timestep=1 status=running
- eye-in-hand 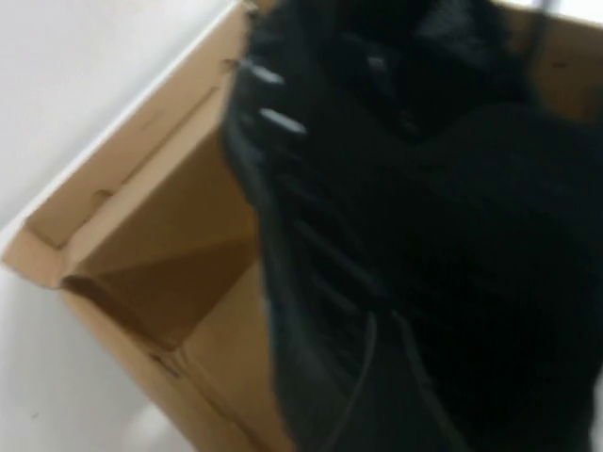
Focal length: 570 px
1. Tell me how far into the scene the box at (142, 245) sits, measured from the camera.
Roughly 39.7 centimetres
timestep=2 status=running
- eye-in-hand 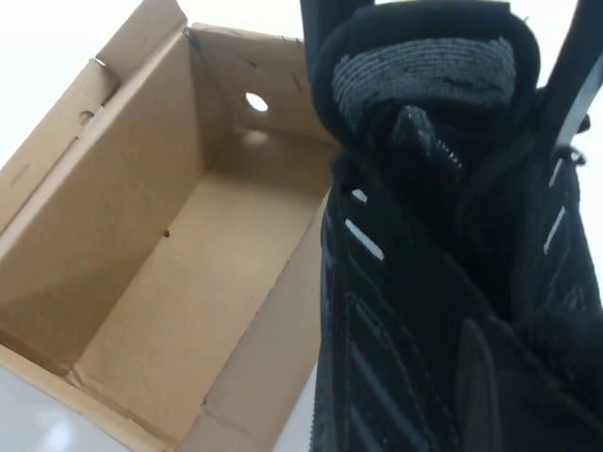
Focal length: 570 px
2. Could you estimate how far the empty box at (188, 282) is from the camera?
Roughly 52.0 centimetres
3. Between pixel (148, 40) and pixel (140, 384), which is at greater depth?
Pixel (148, 40)
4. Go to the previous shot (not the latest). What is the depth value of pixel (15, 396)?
Roughly 49.7 centimetres
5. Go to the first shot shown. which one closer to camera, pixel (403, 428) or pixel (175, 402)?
Pixel (403, 428)
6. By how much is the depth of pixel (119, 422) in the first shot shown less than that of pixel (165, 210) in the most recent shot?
10.6 centimetres
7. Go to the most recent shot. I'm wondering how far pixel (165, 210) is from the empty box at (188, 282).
Roughly 8.0 centimetres
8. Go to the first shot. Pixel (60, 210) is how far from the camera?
Roughly 54.8 centimetres
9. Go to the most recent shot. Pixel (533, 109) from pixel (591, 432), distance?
Roughly 8.1 centimetres
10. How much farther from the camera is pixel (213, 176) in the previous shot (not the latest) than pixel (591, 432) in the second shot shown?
33.1 centimetres
